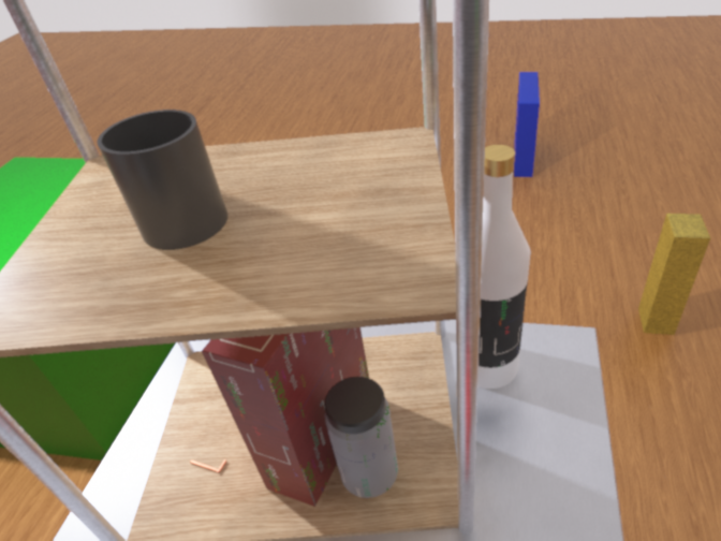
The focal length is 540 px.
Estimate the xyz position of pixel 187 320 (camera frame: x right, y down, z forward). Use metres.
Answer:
(-0.113, 0.033, 0.365)

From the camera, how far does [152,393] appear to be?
2.361 ft

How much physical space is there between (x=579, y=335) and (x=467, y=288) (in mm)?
451

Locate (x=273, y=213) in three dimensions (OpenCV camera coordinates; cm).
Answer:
(-7.1, -4.7, 45.0)

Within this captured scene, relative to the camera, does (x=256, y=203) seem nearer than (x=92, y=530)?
Yes

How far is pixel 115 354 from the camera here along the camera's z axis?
167.7 cm

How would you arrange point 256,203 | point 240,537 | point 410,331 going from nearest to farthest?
point 256,203 → point 240,537 → point 410,331

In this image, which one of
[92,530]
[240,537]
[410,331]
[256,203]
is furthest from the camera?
[410,331]

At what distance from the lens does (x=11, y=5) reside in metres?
0.469

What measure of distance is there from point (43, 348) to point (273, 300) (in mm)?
147

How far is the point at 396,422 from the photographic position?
0.630 metres

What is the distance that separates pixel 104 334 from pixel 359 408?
22.5cm

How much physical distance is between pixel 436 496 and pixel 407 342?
213 millimetres

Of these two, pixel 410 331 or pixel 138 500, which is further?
pixel 410 331

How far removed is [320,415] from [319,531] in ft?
0.392

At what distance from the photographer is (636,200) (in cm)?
237.4

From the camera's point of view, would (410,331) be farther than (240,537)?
Yes

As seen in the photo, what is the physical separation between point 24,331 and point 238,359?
14.1 cm

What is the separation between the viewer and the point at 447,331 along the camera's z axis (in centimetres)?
73.5

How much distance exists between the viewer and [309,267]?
1.283 ft

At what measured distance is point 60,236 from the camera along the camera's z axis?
1.509ft

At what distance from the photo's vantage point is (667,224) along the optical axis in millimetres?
1599

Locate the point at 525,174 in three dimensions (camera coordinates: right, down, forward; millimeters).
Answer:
(806, -469, 2606)
